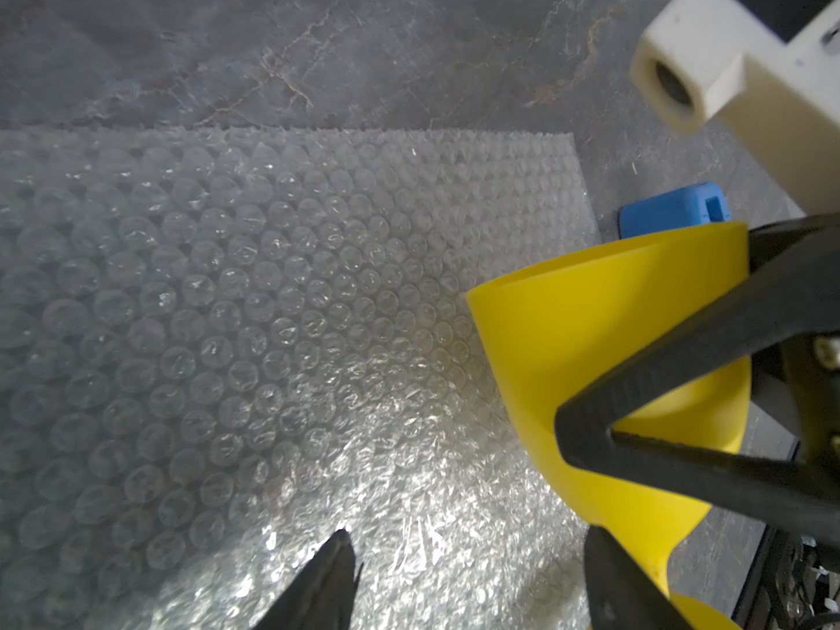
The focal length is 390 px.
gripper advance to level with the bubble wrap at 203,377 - 3.9 centimetres.
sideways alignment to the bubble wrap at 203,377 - Left by 8.3 centimetres.
